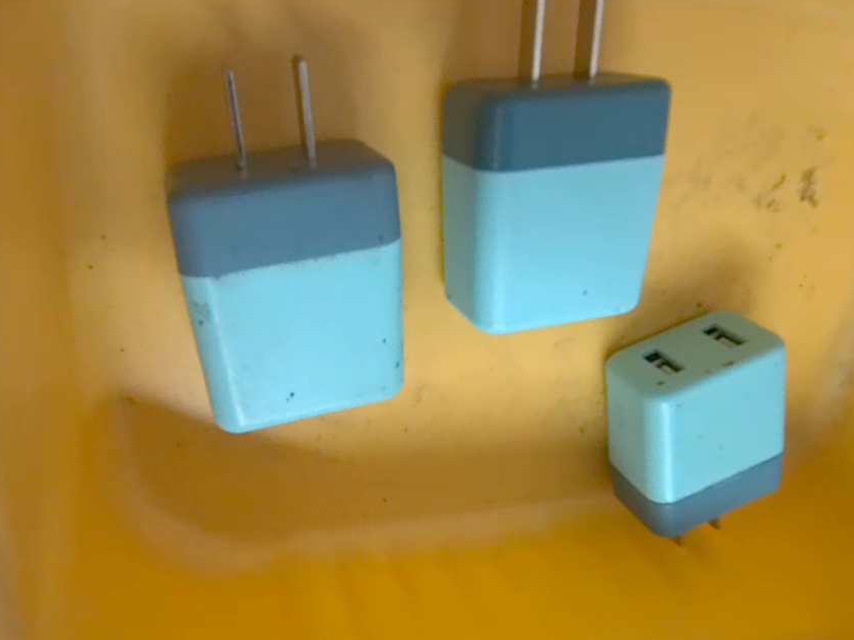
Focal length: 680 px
the teal plug at (695, 389)_width	4.4 cm
